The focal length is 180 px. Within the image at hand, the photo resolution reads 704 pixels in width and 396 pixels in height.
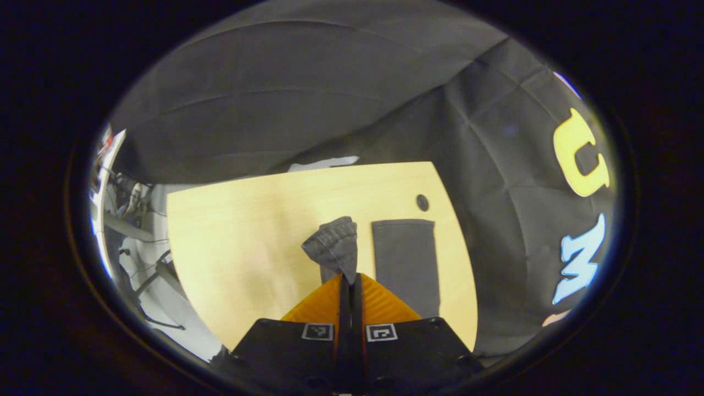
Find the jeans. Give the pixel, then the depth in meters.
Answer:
(406, 258), 0.432 meters

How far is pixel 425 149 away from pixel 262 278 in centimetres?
105.5

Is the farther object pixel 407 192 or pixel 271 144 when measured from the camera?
pixel 271 144

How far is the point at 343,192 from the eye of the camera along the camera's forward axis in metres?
0.447

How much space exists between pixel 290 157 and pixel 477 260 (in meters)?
1.319

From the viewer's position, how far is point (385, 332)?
0.061m

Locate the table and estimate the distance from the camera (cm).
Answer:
(247, 237), 31.5 cm

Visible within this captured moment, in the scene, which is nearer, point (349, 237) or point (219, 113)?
point (349, 237)

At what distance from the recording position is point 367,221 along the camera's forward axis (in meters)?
0.438

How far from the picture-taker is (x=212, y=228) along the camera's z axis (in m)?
0.289

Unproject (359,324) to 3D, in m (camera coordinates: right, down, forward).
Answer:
(0.004, 0.075, 0.072)

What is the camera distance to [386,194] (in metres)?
0.499

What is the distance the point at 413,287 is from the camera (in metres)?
0.402

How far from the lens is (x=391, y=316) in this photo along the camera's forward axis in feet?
0.260

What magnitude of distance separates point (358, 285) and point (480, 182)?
80.1 centimetres

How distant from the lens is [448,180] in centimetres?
82.0

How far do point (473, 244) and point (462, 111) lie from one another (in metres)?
0.762

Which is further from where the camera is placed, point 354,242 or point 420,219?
point 420,219

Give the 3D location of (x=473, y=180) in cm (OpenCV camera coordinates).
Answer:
(57.3, -10.9, 67.7)
